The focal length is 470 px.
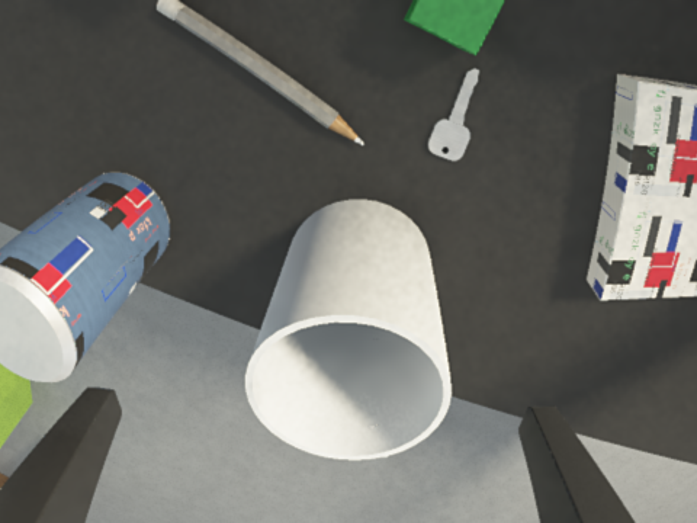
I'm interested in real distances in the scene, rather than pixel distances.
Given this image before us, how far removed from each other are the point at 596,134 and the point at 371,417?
19.5 cm

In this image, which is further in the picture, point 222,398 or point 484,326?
point 222,398

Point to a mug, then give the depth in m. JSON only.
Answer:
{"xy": [352, 363], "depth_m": 0.263}

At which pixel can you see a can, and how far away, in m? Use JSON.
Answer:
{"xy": [67, 276], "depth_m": 0.175}

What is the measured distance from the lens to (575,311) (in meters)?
0.288

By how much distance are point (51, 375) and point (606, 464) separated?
5.795 ft

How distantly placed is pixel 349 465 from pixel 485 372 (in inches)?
50.32

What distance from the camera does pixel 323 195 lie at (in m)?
0.260

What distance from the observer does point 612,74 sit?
0.214 meters

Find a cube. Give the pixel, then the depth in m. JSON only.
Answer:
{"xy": [456, 21], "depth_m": 0.180}

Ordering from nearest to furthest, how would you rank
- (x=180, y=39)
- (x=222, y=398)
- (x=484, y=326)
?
(x=180, y=39), (x=484, y=326), (x=222, y=398)

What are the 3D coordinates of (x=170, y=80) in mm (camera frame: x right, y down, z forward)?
(-96, -100, 230)

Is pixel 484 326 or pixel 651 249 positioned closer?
pixel 651 249

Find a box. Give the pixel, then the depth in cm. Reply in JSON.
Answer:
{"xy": [674, 189], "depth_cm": 21.7}

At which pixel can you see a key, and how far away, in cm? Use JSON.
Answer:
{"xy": [453, 125], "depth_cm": 23.3}

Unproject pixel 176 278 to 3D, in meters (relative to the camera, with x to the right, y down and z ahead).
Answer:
(-0.113, 0.011, 0.294)

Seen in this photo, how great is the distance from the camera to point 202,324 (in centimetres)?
118.8

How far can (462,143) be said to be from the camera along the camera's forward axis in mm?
237

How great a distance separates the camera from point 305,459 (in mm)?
1446

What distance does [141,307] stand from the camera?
3.857 ft

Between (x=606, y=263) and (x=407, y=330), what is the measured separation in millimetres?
154

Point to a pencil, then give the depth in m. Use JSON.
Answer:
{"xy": [256, 66], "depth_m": 0.217}

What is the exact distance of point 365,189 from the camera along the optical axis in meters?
0.257
